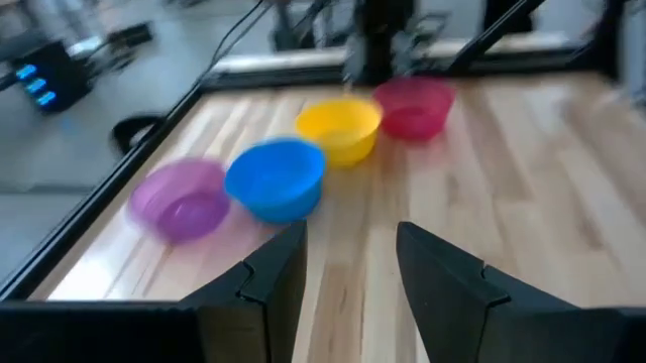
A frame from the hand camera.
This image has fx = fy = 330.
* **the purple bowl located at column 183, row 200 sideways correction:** left: 20.7 centimetres
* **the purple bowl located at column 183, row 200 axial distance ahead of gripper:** 31.8 centimetres
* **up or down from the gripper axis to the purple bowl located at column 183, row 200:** down
